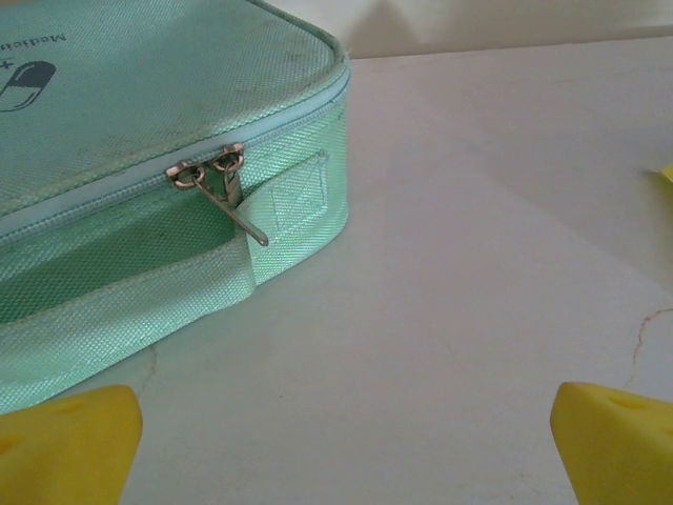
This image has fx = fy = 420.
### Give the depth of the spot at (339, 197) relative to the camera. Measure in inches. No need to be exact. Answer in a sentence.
I'd say 8 inches.

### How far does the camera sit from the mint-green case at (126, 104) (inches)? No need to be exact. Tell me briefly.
Around 7 inches.

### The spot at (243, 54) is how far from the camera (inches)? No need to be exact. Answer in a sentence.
The spot at (243, 54) sits about 7 inches away.

